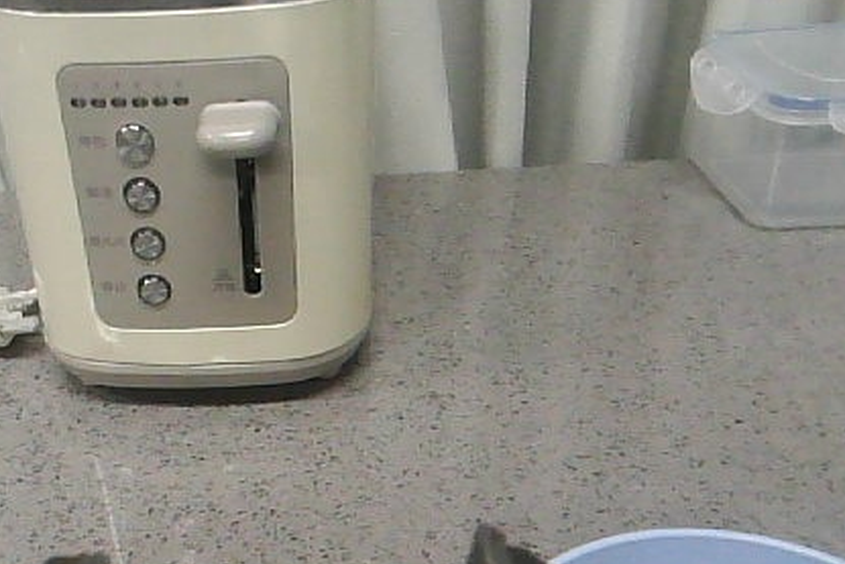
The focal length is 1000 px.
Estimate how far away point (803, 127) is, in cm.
51.2
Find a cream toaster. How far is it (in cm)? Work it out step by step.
Pixel: (180, 80)
Edge pixels: (9, 162), (369, 162)
Size in pixels = 369 - 9 = 360 px
True size ≈ 13.9 cm
Depth = focal length × true size / size in pixels = 1000 × 13.9 / 360 = 38.6 cm
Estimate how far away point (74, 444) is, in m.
0.42
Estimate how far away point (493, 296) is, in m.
0.51
